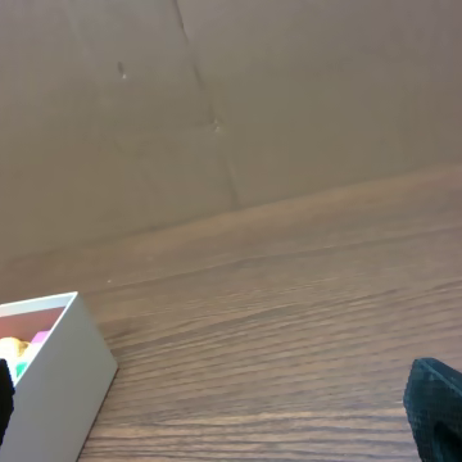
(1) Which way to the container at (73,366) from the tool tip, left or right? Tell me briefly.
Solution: Aligning the TCP with the container at (73,366) requires a shift to the left.
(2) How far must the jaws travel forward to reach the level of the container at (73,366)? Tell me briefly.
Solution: Looking down the gripper's axis, the fingertips are behind the container at (73,366) by 18.4 centimetres.
